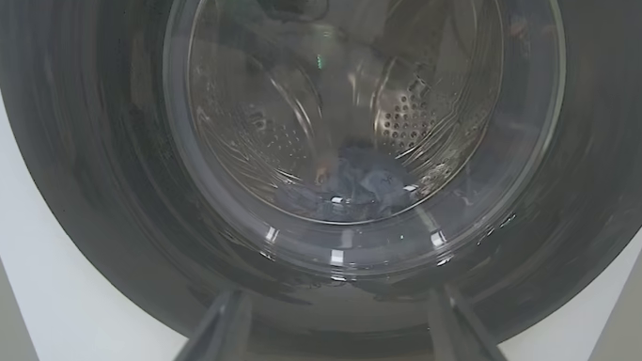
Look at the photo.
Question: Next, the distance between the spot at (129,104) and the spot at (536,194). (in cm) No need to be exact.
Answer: 31 cm.

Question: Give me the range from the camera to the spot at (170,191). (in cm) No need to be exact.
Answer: 36 cm.

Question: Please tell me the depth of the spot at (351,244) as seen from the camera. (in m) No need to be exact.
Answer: 0.41 m.

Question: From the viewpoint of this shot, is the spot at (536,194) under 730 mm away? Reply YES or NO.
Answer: YES.

